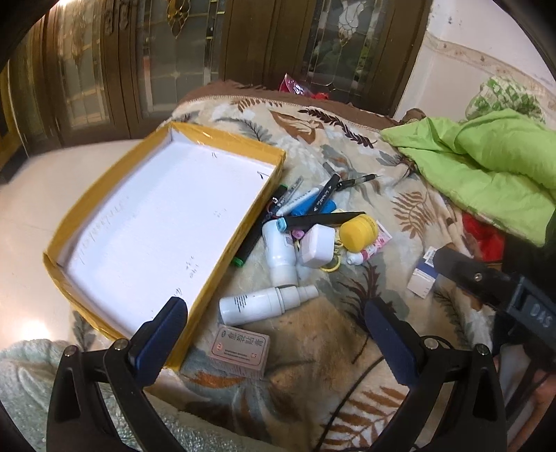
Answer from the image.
How wide is the white bottle near (267, 303) where the fingers would close on it?
A) 4.6 cm
B) 12.3 cm
C) 2.8 cm
D) 7.5 cm
C) 2.8 cm

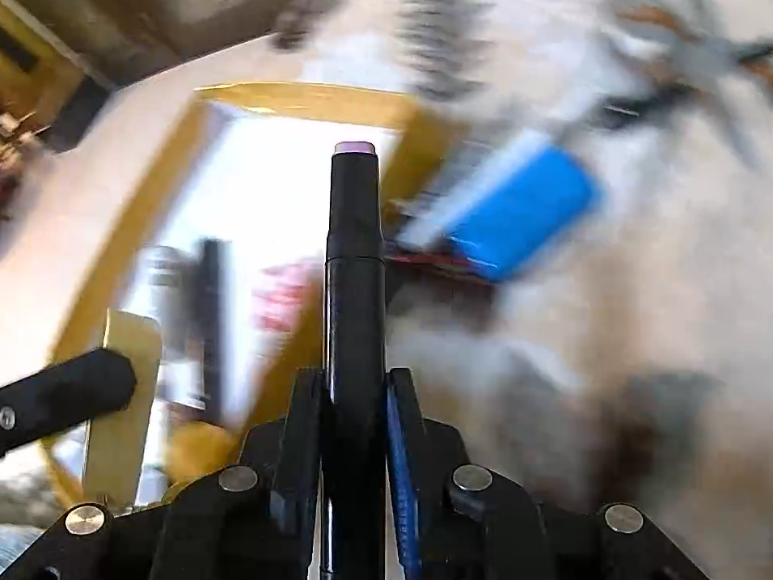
How wide is the blue battery pack where the fingers would close on it?
A) 3.5 cm
B) 6.5 cm
A) 3.5 cm

